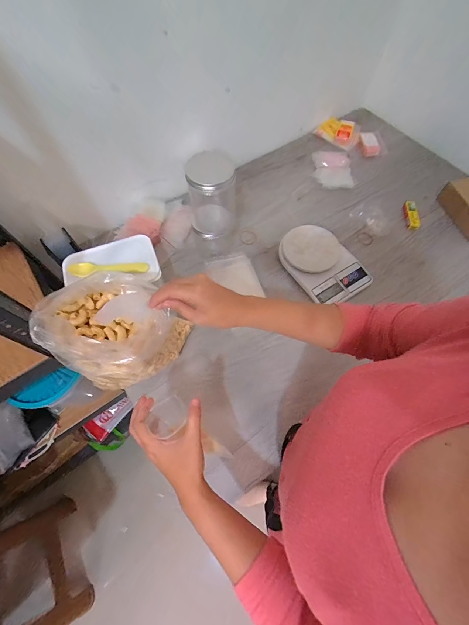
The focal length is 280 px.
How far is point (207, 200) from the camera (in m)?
0.536
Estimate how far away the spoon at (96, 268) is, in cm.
57.9
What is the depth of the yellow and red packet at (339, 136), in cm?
87.5
